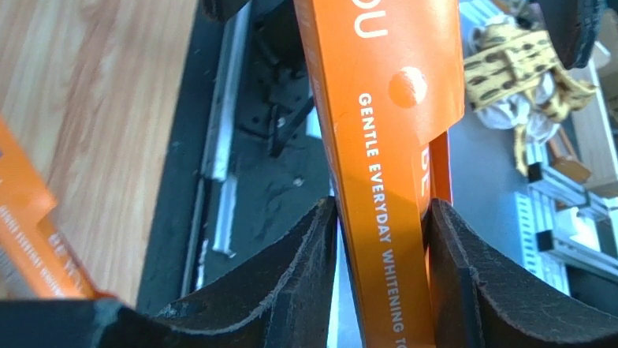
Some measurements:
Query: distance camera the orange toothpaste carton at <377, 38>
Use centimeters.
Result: 10.2 centimetres
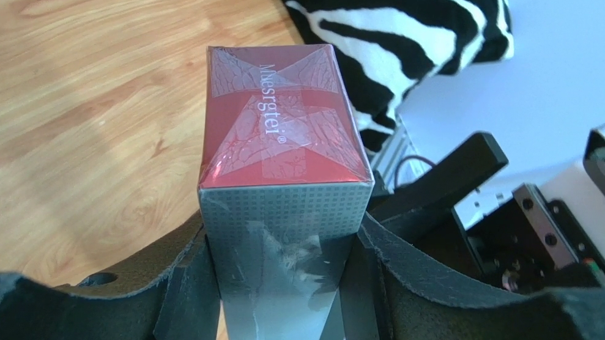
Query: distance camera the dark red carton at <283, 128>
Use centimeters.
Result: 10.1 centimetres
